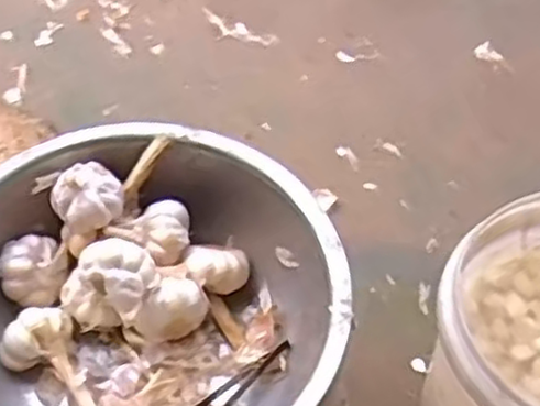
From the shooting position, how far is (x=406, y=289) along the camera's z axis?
1001 millimetres

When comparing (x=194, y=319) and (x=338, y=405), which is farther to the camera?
(x=338, y=405)

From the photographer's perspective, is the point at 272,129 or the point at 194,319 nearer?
the point at 194,319

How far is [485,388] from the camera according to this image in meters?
0.672

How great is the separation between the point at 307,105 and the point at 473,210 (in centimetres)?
28.3

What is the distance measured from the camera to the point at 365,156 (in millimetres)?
1119

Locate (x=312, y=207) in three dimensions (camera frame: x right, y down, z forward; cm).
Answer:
(3.2, 0.4, 60.0)

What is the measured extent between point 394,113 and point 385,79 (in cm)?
7.4

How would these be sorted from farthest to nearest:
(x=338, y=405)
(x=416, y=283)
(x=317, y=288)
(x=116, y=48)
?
(x=116, y=48), (x=416, y=283), (x=338, y=405), (x=317, y=288)

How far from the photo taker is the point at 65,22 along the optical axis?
128.2cm

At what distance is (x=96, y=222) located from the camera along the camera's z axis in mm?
622

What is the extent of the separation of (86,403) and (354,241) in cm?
52.9

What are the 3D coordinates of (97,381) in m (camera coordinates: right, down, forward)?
(-0.138, 0.142, 0.622)

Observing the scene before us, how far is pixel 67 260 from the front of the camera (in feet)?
2.118

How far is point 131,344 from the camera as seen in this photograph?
25.12 inches

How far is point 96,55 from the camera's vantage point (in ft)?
4.083

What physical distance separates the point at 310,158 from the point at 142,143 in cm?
48.6

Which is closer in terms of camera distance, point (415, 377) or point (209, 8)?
point (415, 377)

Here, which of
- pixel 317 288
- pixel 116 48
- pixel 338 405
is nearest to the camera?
pixel 317 288

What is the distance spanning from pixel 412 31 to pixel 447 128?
248 mm

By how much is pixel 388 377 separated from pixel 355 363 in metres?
0.042

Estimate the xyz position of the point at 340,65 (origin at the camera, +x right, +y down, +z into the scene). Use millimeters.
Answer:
(106, -207, 1229)

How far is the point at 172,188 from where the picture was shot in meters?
0.664
